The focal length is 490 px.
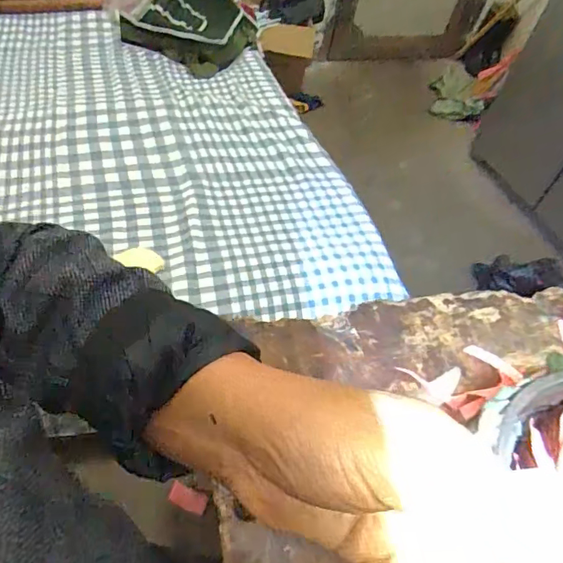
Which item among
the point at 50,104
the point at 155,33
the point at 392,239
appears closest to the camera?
the point at 50,104

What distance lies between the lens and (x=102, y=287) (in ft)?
0.94

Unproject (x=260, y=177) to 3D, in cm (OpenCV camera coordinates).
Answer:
(-5.6, -24.3, 110.2)

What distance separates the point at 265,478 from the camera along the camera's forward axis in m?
0.22

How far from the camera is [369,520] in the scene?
251mm

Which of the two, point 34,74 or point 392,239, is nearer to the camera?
point 34,74

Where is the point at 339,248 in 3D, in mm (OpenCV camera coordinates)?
(103, -72, 981)

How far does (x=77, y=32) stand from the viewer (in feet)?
5.01

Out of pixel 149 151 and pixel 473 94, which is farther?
pixel 473 94

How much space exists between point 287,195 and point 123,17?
878 millimetres

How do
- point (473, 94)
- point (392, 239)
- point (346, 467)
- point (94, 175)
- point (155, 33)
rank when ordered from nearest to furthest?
1. point (346, 467)
2. point (94, 175)
3. point (155, 33)
4. point (392, 239)
5. point (473, 94)

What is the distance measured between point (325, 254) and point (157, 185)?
1.277 ft

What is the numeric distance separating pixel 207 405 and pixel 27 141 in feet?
3.62

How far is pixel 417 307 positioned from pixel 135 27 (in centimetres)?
126.5

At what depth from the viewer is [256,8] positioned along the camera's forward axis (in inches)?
68.28

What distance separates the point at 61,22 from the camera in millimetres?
1513

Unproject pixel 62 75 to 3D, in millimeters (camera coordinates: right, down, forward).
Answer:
(-644, -609, 1289)

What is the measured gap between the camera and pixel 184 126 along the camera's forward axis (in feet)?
3.92

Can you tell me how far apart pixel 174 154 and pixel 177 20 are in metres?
0.67

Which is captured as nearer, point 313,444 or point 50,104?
point 313,444

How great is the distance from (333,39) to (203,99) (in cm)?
160.2

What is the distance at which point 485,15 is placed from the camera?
2.43m

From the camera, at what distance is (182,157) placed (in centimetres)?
110.0
